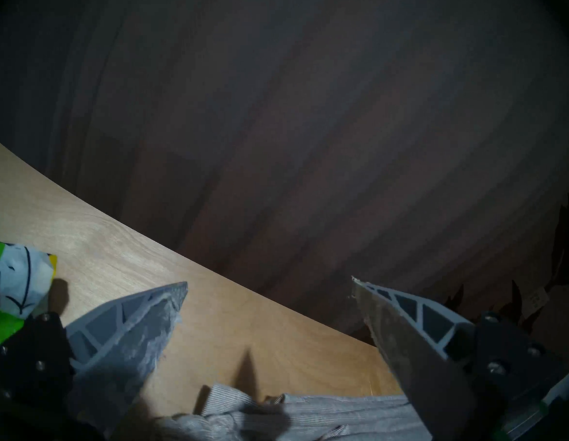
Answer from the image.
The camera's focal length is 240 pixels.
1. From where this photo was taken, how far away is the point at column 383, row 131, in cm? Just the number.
65.1
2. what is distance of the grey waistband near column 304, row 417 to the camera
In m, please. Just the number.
0.179
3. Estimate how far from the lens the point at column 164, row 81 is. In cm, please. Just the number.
59.8
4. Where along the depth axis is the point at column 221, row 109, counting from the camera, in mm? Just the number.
648
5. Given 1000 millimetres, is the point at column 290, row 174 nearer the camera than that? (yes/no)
yes
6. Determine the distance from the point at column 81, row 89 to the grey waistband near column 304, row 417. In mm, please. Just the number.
950
